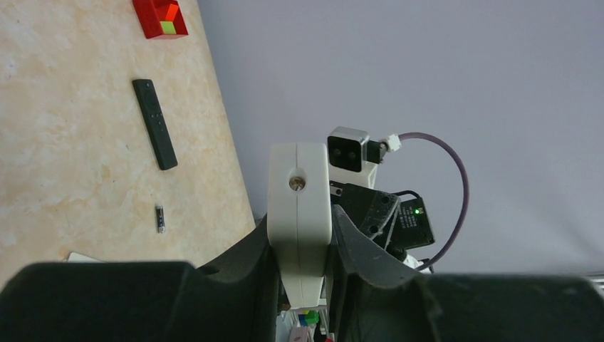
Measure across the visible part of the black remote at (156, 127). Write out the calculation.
True size: about 14.9 cm
Endpoints: (141, 79), (169, 168)
Size in pixels = sqrt((169 - 141)^2 + (168 - 79)^2) = 93 px
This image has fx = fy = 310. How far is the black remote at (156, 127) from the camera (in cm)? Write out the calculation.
Depth = focal length * true size / size in pixels = 310 * 14.9 / 93 = 49.7 cm
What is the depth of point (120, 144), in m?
0.438
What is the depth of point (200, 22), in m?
0.744
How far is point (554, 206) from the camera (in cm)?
77.9
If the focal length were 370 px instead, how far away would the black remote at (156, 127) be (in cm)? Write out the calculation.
Depth = focal length * true size / size in pixels = 370 * 14.9 / 93 = 59.3 cm
